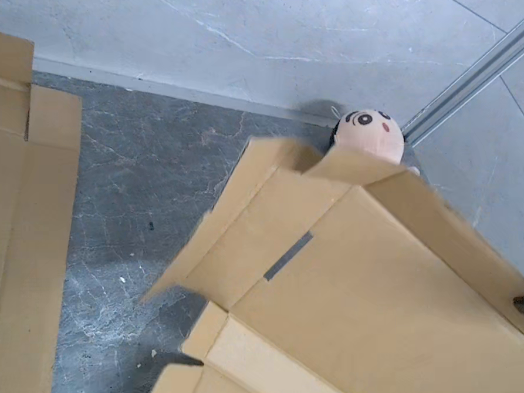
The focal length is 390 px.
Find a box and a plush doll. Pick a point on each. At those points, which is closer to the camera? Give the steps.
Box: at (364, 342), depth ≈ 34.8 cm
Plush doll: at (368, 130), depth ≈ 55.9 cm
Depths: 34.8 < 55.9
Closer: box
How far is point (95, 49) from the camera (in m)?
0.447
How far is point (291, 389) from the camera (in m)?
0.384
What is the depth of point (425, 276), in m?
0.291
